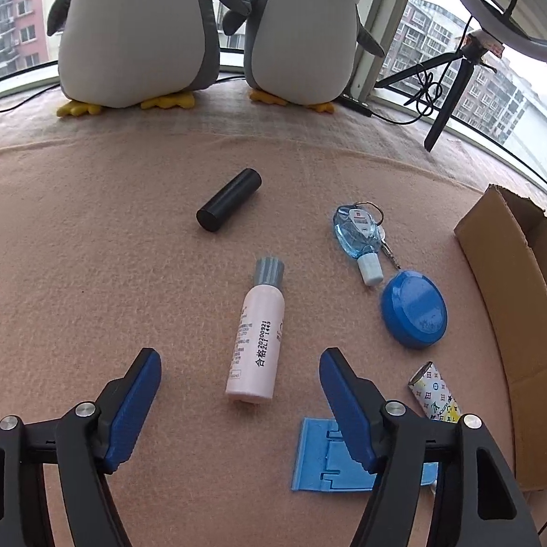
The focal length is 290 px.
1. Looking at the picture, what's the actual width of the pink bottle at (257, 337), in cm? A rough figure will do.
Around 2cm across.
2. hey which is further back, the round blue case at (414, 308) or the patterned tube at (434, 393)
the round blue case
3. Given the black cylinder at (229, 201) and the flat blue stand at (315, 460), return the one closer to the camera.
Pretty sure it's the flat blue stand.
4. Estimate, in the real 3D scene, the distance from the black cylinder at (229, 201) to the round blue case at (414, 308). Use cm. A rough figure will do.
Just about 13cm.
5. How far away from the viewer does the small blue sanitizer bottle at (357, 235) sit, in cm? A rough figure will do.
16cm from the camera.
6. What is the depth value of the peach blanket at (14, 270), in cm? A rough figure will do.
I'd estimate 13cm.
